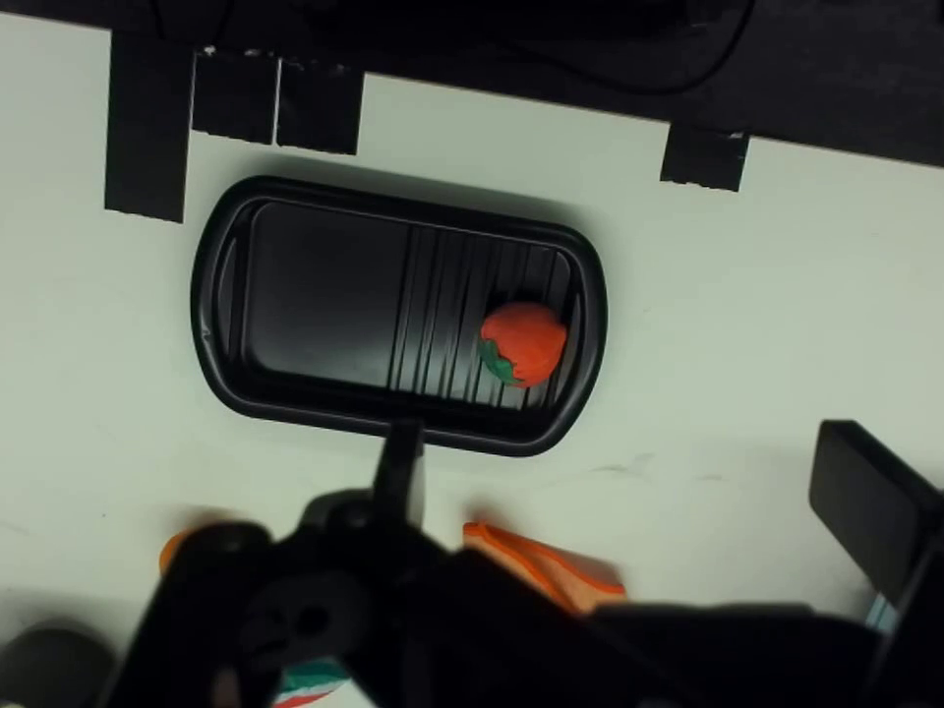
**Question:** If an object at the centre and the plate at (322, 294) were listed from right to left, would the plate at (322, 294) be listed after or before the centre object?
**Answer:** after

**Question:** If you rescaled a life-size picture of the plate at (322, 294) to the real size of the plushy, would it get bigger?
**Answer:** no

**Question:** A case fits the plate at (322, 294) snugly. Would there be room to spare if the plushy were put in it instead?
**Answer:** yes

